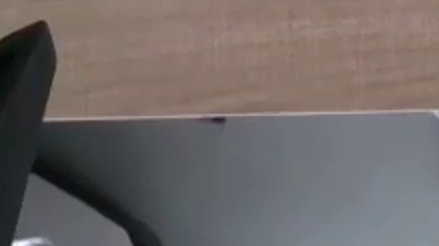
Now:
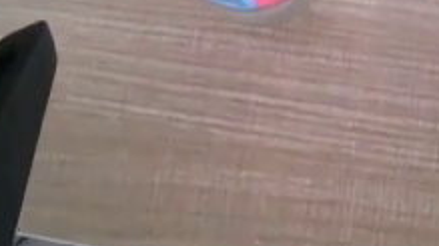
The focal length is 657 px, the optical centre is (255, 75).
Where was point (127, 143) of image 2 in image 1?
[183, 15]
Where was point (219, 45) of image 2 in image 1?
out of view
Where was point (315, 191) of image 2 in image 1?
[361, 28]
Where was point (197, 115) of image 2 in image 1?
out of view
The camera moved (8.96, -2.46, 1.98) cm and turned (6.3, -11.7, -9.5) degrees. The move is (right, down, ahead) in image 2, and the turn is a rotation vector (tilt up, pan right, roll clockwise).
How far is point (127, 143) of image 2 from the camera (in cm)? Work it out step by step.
Same point in image 1: (183, 15)
Lens distortion: small
Without the rotation = (183, 15) rotated by (-6.3, 11.7, 9.5) degrees = (322, 87)
Disparity in x = 322 - 127 = 195 px
Pixels from centre = 322 - 255 = 67 px
Depth = (focal length · move right - pixels from centre · move ahead) / disparity = (657 · 8.96 - 67 · 1.98) / 195 = (5886.72 - 132.66) / 195 = 5754.06 / 195 = 29.5 cm
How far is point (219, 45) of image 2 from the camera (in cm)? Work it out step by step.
Same point in image 1: out of view, so can't triangulate
Depth ≈ 29.4 cm
